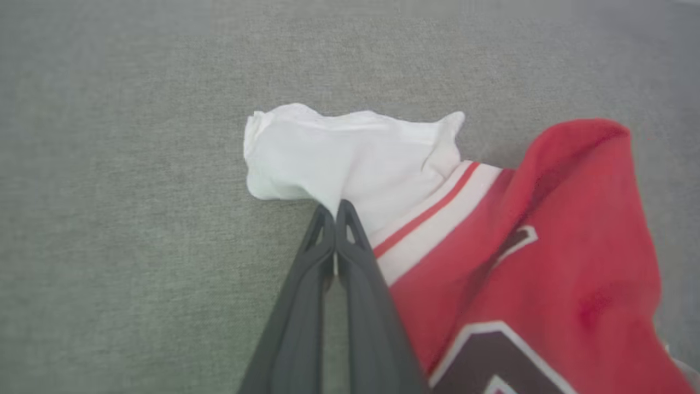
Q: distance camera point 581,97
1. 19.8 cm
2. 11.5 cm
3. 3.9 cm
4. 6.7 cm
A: 1.
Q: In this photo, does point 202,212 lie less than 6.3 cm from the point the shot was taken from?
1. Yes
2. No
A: 2.
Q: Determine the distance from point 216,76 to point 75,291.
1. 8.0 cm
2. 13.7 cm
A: 2.
